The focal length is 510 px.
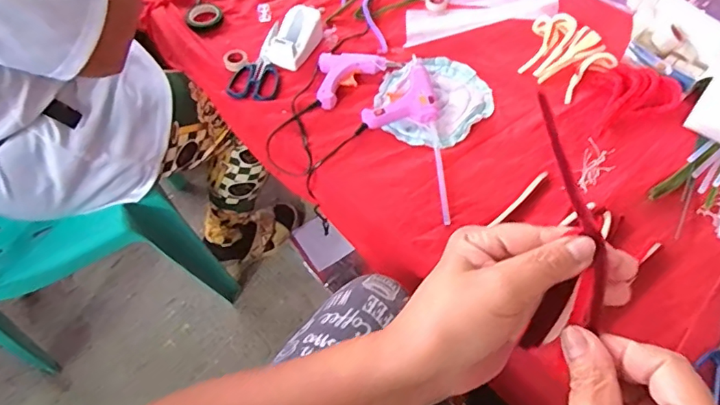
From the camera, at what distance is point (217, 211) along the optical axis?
1.032 m

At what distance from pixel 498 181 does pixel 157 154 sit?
50.0cm

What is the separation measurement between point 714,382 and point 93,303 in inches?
46.45

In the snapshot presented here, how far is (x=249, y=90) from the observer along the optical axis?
778mm

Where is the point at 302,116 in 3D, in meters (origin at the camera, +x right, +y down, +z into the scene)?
(-0.083, -0.124, 0.734)

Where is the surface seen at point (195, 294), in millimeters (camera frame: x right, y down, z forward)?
(-375, 211, 1169)

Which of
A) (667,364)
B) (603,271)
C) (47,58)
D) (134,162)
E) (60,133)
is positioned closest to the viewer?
(667,364)

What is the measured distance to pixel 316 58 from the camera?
804mm

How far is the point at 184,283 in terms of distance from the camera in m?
1.184

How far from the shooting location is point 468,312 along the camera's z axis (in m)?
0.265

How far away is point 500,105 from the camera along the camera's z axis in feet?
2.449

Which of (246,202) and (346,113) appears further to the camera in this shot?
(246,202)

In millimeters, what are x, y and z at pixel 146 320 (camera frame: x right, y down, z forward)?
(-479, 264, 1146)

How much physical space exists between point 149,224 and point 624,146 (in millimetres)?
738

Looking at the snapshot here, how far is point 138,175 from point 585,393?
70.6 cm

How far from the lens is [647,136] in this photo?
27.27 inches

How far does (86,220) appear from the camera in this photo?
806mm

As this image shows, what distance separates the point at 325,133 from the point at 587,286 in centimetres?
51.0

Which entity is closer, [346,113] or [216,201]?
[346,113]

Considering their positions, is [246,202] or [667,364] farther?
[246,202]

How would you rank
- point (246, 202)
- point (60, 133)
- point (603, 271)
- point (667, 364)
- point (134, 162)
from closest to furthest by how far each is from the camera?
point (667, 364) → point (603, 271) → point (60, 133) → point (134, 162) → point (246, 202)

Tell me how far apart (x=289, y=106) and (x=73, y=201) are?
0.347 metres

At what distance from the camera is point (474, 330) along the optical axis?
0.875 feet
